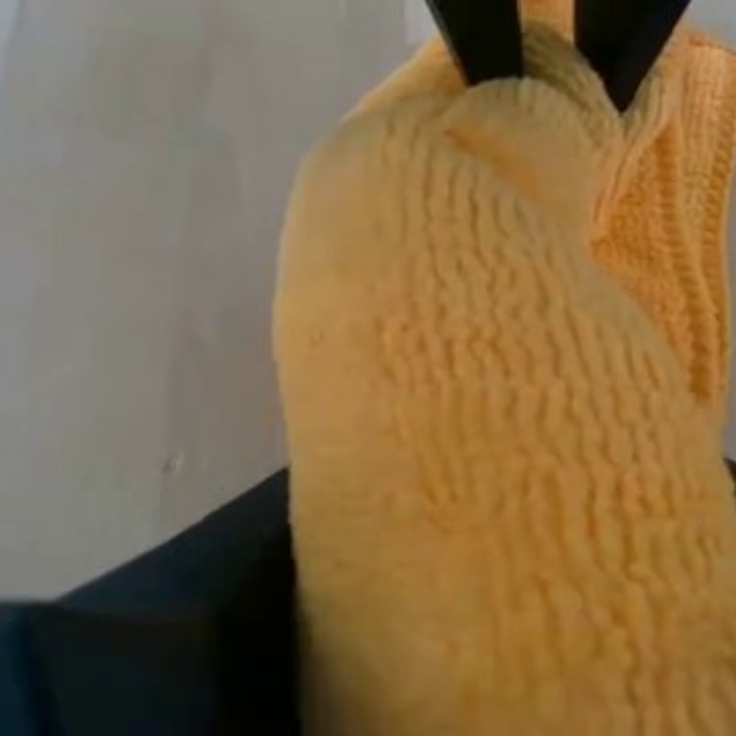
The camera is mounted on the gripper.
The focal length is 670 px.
For a straight-on approach to the towel @ (495, 471), shift the end effector 0.6 cm left and 2.4 cm up.
